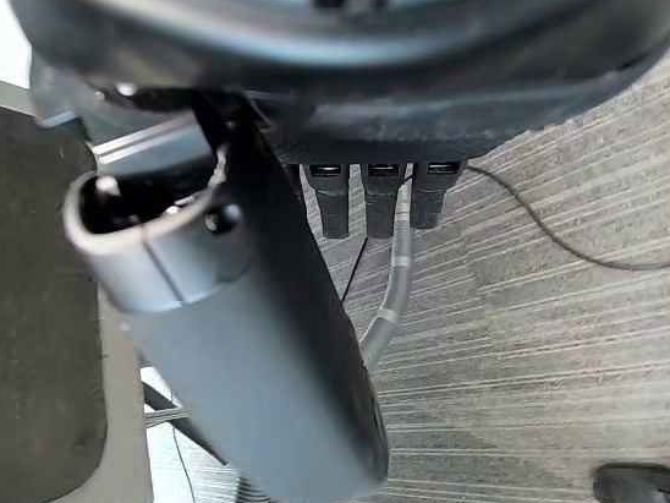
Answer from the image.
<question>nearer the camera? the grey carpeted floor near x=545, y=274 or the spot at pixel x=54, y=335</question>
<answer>The spot at pixel x=54, y=335.</answer>
